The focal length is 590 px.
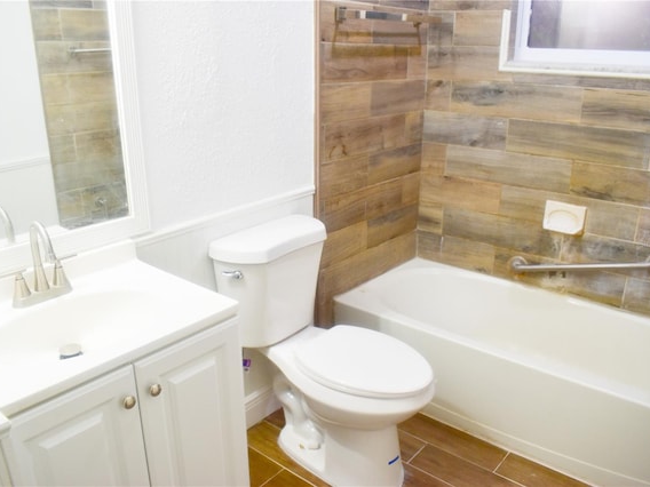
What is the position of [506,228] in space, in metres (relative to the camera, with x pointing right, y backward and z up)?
(0.82, -2.68, 0.07)

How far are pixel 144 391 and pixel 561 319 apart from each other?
1.90m

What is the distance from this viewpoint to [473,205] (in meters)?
2.76

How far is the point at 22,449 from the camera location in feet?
3.71

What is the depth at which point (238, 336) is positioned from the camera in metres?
1.53

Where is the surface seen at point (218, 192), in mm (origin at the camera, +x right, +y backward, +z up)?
(-357, -1955, 170)

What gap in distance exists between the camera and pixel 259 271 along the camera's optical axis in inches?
74.9

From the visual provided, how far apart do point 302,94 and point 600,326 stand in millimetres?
1564

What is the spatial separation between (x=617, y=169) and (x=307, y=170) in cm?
122

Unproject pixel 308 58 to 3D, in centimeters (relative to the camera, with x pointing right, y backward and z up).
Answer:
(-6, -214, 67)

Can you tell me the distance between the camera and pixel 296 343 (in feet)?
6.84

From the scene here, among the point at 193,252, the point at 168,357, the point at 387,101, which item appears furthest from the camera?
the point at 387,101

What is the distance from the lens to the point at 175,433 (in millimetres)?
1445

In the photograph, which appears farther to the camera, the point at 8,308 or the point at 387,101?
the point at 387,101

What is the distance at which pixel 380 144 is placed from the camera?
2.55m

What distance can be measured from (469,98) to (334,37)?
76 centimetres

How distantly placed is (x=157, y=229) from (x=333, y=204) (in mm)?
820

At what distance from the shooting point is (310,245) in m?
2.05

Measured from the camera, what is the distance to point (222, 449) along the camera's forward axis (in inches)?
62.7

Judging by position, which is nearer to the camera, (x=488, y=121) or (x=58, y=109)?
(x=58, y=109)

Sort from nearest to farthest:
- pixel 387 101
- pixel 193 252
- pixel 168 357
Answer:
1. pixel 168 357
2. pixel 193 252
3. pixel 387 101

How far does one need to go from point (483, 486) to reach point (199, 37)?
68.9 inches

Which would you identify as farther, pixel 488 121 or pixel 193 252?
pixel 488 121
